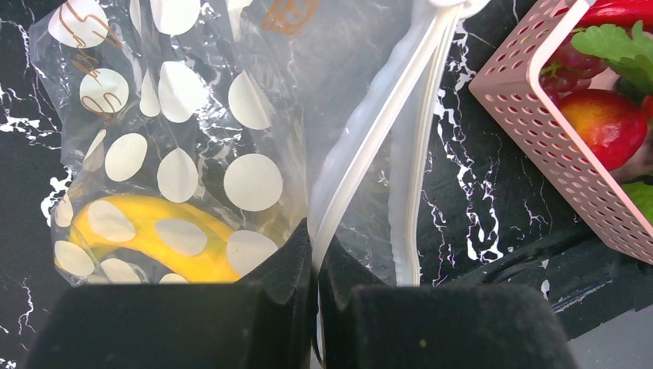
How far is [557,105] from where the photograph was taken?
285 mm

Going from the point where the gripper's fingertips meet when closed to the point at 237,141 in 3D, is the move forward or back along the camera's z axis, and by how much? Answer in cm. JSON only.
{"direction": "forward", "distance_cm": 9.5}

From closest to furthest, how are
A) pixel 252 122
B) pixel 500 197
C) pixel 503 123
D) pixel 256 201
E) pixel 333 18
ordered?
pixel 256 201, pixel 252 122, pixel 333 18, pixel 503 123, pixel 500 197

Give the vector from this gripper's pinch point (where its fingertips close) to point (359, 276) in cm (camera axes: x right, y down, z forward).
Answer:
(1.2, 0.5, -6.5)

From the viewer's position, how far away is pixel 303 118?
265 millimetres

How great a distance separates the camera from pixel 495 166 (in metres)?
0.326

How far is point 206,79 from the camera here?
0.239m

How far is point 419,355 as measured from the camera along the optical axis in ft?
0.096

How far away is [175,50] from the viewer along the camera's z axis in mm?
229

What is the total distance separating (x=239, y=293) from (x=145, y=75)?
0.826ft

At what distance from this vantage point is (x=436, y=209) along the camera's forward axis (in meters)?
0.321

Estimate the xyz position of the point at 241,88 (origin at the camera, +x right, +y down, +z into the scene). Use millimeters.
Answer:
(-58, -73, 243)

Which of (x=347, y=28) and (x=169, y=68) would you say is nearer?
(x=169, y=68)

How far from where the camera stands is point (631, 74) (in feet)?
0.844

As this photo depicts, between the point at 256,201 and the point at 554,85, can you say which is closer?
the point at 256,201

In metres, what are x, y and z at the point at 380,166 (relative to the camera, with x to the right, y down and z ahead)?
(0.052, -0.019, 0.294)

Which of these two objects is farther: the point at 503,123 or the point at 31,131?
the point at 503,123

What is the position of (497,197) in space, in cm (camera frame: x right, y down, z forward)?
(17.8, 0.9, 33.3)

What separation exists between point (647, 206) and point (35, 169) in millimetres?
514

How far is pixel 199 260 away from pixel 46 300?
149 mm

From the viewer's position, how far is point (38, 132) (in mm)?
237

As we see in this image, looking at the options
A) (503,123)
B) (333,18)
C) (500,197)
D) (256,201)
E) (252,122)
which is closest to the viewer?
(256,201)

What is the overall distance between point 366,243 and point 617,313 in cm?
35.1

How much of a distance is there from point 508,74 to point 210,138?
0.739ft

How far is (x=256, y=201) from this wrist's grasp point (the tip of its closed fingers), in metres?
0.084

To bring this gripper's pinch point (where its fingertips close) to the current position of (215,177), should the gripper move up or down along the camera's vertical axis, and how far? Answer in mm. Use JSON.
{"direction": "up", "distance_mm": 25}
